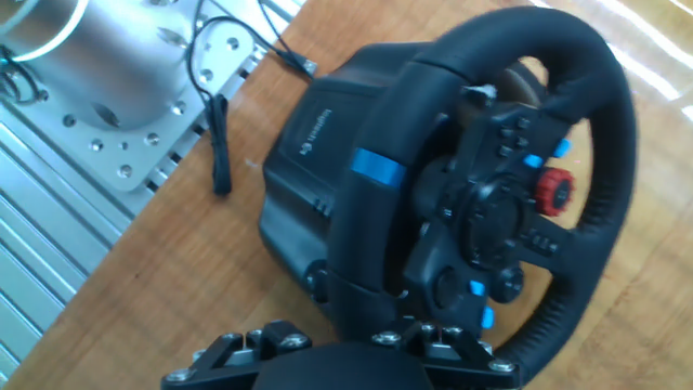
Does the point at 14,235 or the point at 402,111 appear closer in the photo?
the point at 402,111

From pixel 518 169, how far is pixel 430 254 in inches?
3.31

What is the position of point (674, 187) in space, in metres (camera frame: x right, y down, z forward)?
(0.316, -0.003, 0.478)

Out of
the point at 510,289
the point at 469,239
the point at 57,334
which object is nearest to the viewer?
the point at 469,239

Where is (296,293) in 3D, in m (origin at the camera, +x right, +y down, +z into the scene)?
(-0.055, 0.106, 0.505)

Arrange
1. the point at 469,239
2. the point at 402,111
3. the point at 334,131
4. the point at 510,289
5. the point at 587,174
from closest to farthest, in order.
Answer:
1. the point at 402,111
2. the point at 469,239
3. the point at 510,289
4. the point at 334,131
5. the point at 587,174

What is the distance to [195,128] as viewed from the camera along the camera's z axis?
538 millimetres

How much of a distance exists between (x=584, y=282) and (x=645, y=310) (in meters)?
0.135

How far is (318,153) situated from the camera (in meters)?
0.414

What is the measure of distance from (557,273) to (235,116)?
354mm

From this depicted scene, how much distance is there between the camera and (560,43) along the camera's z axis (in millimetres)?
290

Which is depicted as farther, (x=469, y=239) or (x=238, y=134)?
(x=238, y=134)

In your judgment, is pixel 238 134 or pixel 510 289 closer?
pixel 510 289

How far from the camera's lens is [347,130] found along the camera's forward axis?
404 mm

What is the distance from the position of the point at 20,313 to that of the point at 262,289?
0.888ft

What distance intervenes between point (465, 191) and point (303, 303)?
0.252m

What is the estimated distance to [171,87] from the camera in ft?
1.692

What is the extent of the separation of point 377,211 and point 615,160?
0.222 metres

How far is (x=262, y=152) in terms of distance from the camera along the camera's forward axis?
52.5cm

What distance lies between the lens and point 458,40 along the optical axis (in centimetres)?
25.8

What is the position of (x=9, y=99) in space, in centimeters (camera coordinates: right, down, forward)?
(-38.1, -10.2, 54.9)

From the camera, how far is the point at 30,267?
537mm

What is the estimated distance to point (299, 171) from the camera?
42.4 cm
